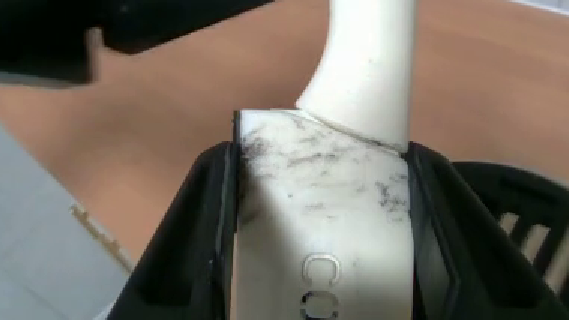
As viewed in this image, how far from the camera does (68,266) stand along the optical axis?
1.242m

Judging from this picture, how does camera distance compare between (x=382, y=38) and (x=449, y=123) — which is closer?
(x=382, y=38)

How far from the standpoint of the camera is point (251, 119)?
0.423 ft

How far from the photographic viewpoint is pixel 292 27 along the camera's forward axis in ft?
2.576

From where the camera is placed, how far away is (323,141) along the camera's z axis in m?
0.126

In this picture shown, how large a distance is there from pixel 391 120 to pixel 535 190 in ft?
0.567

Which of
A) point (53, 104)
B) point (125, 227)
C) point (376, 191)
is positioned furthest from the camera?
point (53, 104)

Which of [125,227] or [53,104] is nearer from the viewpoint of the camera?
[125,227]

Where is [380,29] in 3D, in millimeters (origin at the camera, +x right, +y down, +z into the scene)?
(24, -33, 125)

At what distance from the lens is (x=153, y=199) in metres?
0.588

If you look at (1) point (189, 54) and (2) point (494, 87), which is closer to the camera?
(2) point (494, 87)

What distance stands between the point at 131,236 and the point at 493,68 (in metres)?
0.493

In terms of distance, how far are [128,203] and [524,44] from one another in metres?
0.552

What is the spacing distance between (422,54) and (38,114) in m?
0.590

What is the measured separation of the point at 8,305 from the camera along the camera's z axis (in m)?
1.167

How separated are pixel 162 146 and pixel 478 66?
1.401 ft

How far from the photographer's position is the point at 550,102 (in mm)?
570

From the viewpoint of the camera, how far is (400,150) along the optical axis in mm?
128

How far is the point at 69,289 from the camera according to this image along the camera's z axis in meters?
1.284

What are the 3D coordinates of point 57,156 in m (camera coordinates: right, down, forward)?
(-0.317, -0.004, 0.682)

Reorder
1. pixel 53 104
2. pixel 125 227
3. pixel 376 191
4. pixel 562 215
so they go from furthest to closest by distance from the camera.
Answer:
1. pixel 53 104
2. pixel 125 227
3. pixel 562 215
4. pixel 376 191

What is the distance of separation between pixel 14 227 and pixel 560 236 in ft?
3.715

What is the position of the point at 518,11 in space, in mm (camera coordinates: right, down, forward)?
(323, -205, 674)
